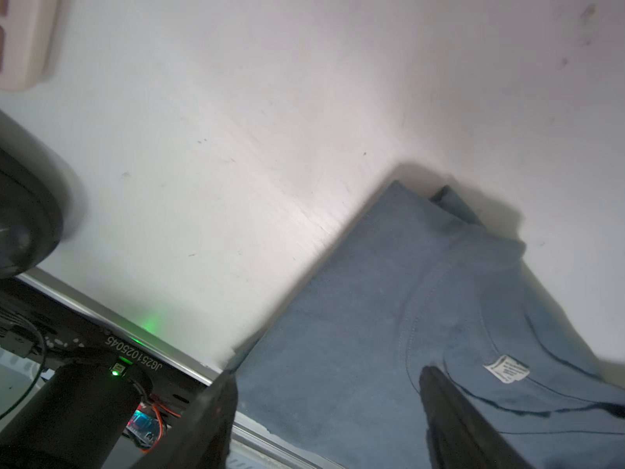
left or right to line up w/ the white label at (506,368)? Right, I think.
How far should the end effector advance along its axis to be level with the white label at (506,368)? Still 5.2 cm.
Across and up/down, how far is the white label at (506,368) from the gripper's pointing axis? Move the gripper 11.4 cm right and 6.4 cm down.
